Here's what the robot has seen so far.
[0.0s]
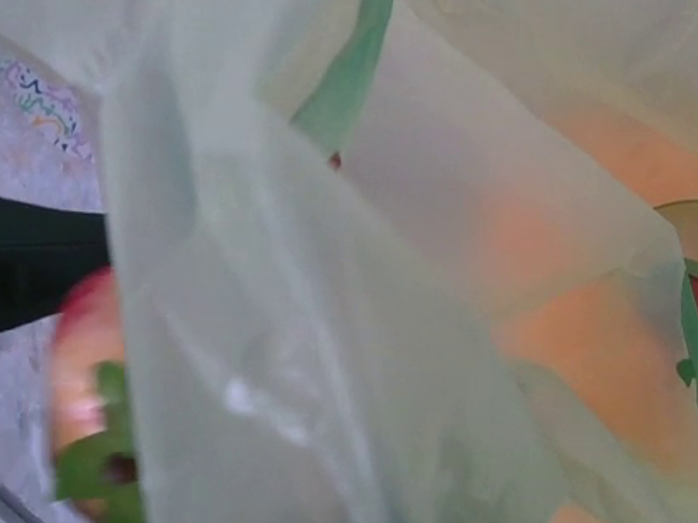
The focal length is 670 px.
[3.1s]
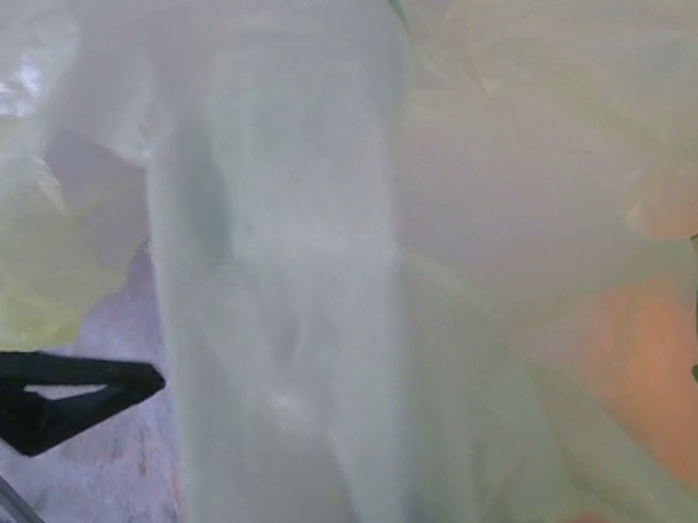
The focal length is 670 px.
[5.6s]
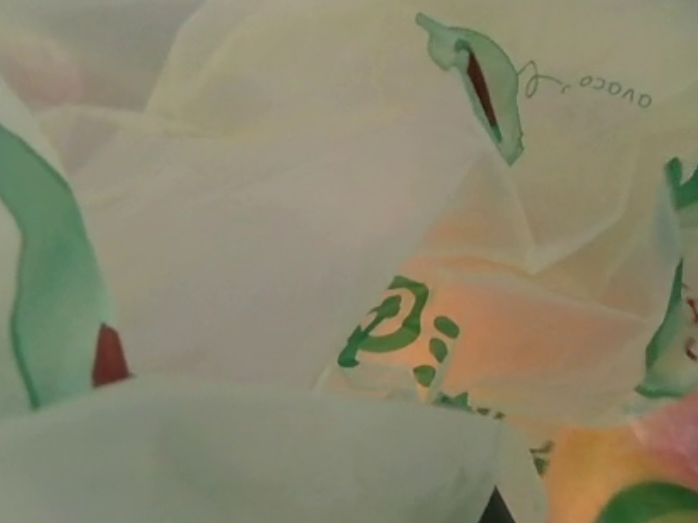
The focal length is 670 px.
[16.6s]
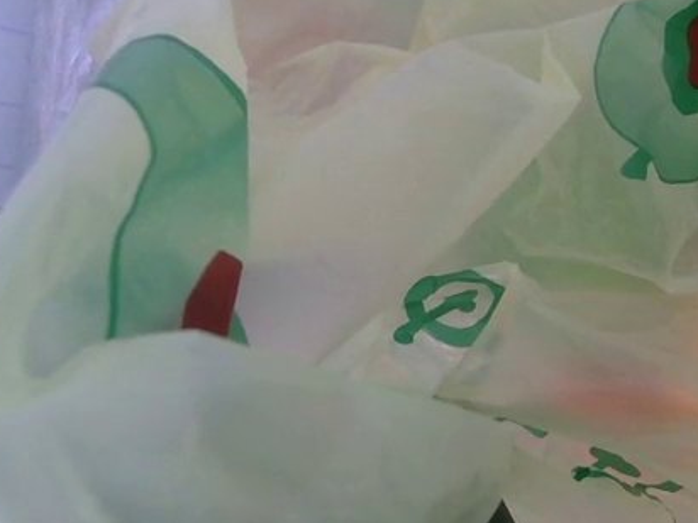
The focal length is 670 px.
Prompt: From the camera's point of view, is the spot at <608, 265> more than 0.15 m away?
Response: Yes.

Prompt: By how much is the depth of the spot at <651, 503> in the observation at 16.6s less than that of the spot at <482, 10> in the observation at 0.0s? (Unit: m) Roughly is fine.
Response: 0.04

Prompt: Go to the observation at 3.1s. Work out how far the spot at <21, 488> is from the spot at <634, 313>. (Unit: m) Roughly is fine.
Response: 0.58

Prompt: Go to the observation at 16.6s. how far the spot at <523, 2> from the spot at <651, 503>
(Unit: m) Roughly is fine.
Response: 0.15

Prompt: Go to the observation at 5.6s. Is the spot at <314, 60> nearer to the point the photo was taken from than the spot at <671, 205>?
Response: No.

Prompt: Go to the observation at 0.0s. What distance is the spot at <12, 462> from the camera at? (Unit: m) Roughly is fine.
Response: 0.44

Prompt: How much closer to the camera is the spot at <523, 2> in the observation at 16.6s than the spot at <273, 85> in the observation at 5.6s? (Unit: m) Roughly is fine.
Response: 0.04

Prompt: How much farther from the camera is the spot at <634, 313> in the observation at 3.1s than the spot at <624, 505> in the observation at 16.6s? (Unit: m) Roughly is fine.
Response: 0.03

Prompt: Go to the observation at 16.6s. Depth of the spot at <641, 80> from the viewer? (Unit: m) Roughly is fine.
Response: 0.18

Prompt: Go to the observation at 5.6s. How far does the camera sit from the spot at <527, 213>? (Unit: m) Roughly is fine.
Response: 0.21

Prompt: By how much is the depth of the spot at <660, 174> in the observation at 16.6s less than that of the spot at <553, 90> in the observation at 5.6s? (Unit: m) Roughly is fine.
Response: 0.03

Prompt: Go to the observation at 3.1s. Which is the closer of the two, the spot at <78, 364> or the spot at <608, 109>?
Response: spot at <608, 109>

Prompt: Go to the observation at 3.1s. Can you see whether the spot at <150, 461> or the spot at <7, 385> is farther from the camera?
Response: spot at <150, 461>

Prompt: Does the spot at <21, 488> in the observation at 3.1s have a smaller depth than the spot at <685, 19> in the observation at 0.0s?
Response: No.

